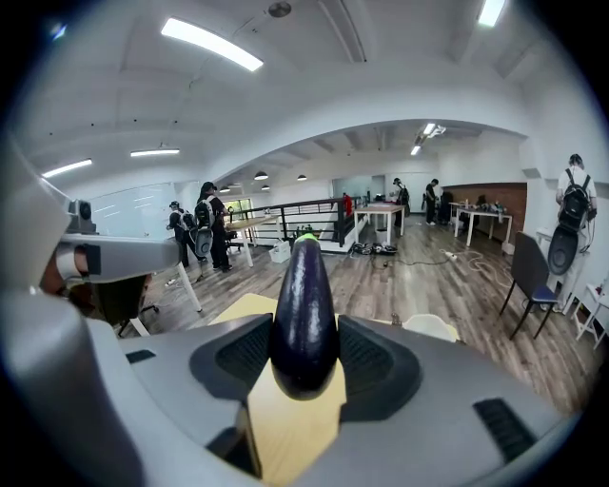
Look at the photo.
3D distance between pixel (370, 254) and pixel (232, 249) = 3.57 meters
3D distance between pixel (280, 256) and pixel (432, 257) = 2.75 meters
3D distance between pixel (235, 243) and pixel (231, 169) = 2.08 meters
